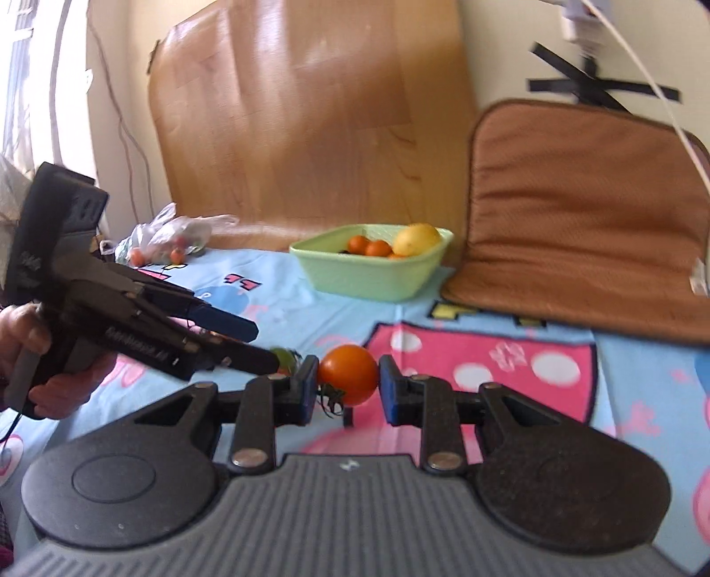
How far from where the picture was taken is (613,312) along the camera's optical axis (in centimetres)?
24.3

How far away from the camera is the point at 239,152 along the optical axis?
59.2cm

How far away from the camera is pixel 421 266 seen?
0.34 m

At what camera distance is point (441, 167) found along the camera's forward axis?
428 millimetres

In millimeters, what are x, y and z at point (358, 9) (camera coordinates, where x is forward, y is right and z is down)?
(353, 15, -399)

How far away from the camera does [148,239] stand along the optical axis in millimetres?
596

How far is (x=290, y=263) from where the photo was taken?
0.50m

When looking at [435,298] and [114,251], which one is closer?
[435,298]

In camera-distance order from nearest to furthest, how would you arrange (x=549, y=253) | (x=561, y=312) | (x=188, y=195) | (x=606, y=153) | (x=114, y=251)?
(x=561, y=312)
(x=606, y=153)
(x=549, y=253)
(x=114, y=251)
(x=188, y=195)

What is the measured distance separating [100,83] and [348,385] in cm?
105.4

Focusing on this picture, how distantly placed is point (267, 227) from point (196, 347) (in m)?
0.51

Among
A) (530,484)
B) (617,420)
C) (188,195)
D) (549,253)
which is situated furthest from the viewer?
(188,195)

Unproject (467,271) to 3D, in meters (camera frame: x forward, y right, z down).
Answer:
(0.391, 0.148, -0.018)

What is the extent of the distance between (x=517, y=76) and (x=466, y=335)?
33.4cm

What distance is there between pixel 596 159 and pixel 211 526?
1.490 ft

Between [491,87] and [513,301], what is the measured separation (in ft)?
0.91

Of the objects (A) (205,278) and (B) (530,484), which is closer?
(B) (530,484)

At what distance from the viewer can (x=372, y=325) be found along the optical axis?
309 millimetres

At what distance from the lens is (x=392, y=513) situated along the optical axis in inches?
1.67

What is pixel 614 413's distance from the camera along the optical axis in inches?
6.04

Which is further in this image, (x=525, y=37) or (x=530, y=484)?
(x=525, y=37)

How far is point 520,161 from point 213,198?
0.63 meters

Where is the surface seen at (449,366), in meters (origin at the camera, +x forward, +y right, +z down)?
(0.239, 0.077, 0.061)
